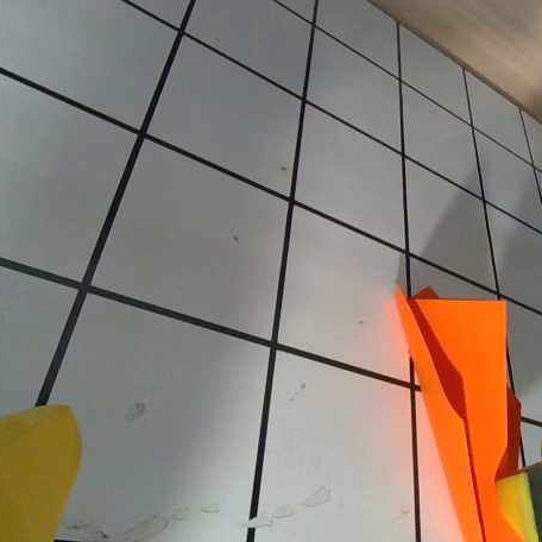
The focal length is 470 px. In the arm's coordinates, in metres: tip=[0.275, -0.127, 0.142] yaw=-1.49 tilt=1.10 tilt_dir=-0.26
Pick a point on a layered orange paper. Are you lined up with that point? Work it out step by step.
Layered orange paper: pixel (457, 336)
Going straight down, the gripper lands at: (129, 485)
Gap right in the image ≈ 0.163 m
Gap up in the image ≈ 0.084 m
Image right, in the arm's axes = (cos(yaw), sin(yaw)) = (cos(-1.49), sin(-1.49)) = (0.081, -0.997)
Image up, in the arm's axes = (-sin(yaw), cos(yaw)) = (0.997, 0.081)
Move = gap right · image right + gap up · image up = 0.163 · (0.081, -0.997) + 0.084 · (0.997, 0.081) = (0.097, -0.156) m
New position = tip + move = (0.275, -0.127) + (0.097, -0.156) = (0.372, -0.283) m
Length of the move = √(0.097² + (-0.156)²) = 0.184 m
Lined up (within 0.02 m)? 0.184 ≥ 0.02, so no
